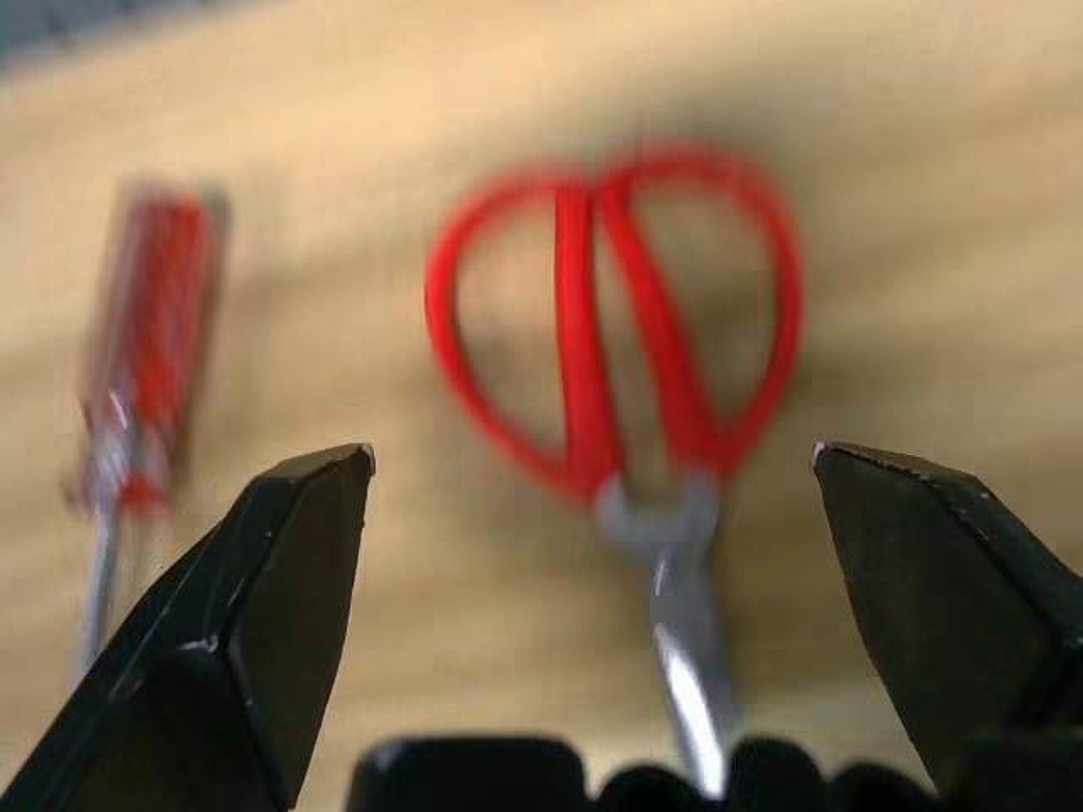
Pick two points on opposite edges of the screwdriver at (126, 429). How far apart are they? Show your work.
Physical size ≈ 2.5 cm
Opposite edges: (85, 421), (178, 440)
Size in pixels = √((178 − 85)² + (440 − 421)²) = 95 px
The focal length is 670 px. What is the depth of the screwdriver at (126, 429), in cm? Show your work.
Distance from the camera = focal length × physical size / size in pixels = 670 × 2.5 / 95 = 17.6 cm
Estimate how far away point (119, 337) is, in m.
0.17
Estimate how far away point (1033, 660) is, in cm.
6.1
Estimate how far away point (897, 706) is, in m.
0.08
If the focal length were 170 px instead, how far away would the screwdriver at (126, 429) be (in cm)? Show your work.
Distance from the camera = focal length × physical size / size in pixels = 170 × 2.5 / 95 = 4.5 cm
